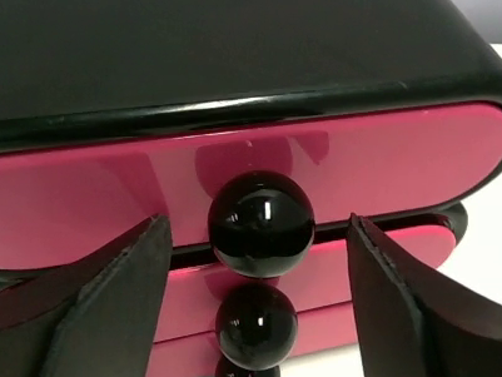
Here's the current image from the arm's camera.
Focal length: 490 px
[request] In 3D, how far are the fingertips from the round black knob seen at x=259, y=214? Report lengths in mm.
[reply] 21mm
